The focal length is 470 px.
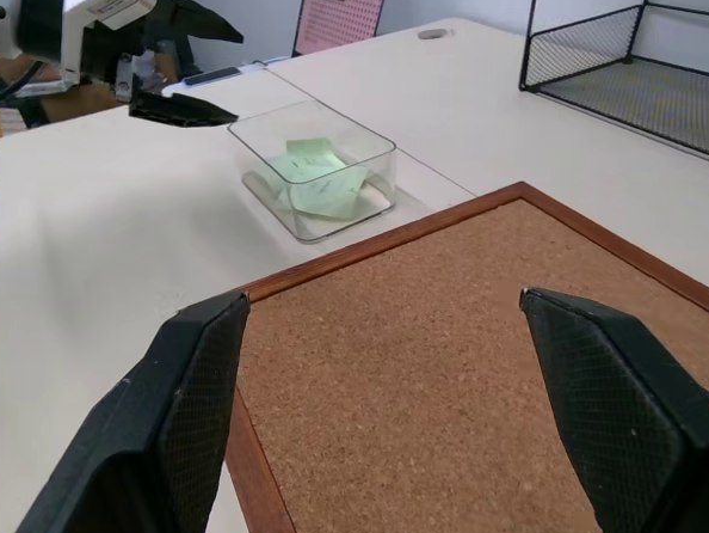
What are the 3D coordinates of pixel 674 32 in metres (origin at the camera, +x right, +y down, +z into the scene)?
(0.397, -0.289, 0.579)

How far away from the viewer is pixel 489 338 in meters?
0.269

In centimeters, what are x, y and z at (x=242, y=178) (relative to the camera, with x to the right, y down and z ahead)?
(-11.2, -8.8, 46.4)

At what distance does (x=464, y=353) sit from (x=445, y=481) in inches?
2.94

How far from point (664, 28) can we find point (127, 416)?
0.746 metres

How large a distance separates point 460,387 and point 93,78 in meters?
0.301

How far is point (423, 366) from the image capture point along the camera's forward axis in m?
0.258

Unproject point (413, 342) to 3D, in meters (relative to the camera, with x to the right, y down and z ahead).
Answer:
(0.034, 0.044, 0.271)

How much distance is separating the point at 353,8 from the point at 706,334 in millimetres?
939

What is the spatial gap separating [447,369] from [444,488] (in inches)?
2.55

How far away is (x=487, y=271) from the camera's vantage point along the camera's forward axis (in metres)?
0.314

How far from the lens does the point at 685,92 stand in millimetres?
527

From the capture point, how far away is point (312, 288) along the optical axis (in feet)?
1.045

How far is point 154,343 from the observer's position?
7.2 cm

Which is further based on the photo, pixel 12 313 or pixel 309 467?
pixel 12 313

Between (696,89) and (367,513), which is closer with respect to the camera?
(367,513)

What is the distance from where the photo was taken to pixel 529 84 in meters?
0.579

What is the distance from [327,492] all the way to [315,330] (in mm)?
101

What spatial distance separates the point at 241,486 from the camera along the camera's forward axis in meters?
0.216

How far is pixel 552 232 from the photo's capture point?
1.126 feet

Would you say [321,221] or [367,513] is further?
[321,221]

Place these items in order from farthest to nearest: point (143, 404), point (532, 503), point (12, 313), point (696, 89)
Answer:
point (696, 89) > point (12, 313) > point (532, 503) > point (143, 404)

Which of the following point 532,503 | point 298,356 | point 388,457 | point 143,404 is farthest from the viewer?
point 298,356
